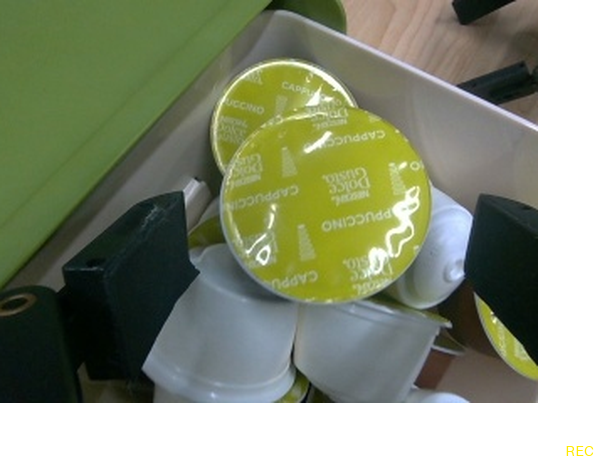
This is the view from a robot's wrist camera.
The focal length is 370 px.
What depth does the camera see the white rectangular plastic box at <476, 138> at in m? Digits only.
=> 0.114
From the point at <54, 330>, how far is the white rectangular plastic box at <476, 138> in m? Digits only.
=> 0.121
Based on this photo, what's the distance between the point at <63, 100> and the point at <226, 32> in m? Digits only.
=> 0.045
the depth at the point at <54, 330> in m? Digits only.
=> 0.055
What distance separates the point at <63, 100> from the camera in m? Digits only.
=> 0.095
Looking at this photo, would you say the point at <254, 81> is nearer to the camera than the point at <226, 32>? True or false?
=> False.
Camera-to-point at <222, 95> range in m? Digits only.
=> 0.123
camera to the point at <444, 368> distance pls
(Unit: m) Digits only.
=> 0.144
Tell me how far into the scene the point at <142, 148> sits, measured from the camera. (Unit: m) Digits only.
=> 0.101
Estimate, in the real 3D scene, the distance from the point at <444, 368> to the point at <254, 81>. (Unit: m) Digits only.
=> 0.135
